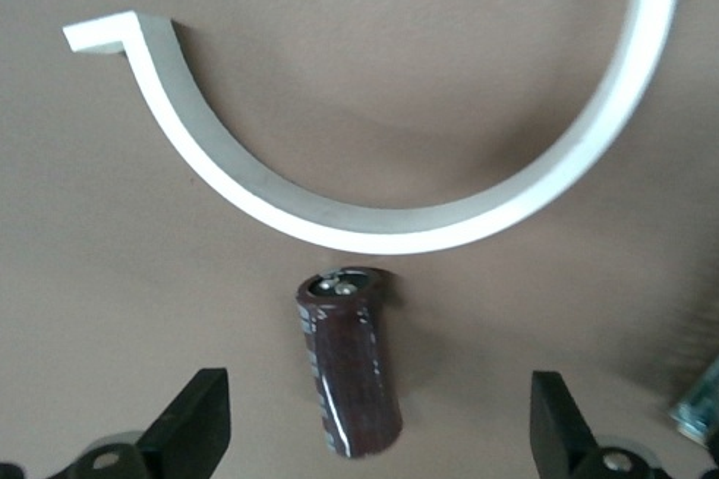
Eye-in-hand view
1. Width across the dark electrolytic capacitor, please.
A) 48mm
B) 27mm
B
2. So how long's the dark electrolytic capacitor?
A) 101mm
B) 66mm
C) 44mm
B
3. Checking: how far is the dark electrolytic capacitor from my camera right now?
A) 367mm
B) 192mm
C) 100mm
D) 52mm
B
4. Estimate the camera's range to the curved white strip.
A) 334mm
B) 185mm
C) 601mm
B
